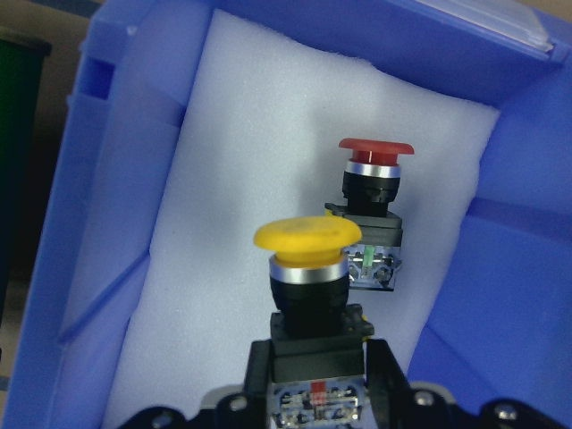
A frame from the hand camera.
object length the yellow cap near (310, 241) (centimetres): 3.9
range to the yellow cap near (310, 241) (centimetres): 15.0
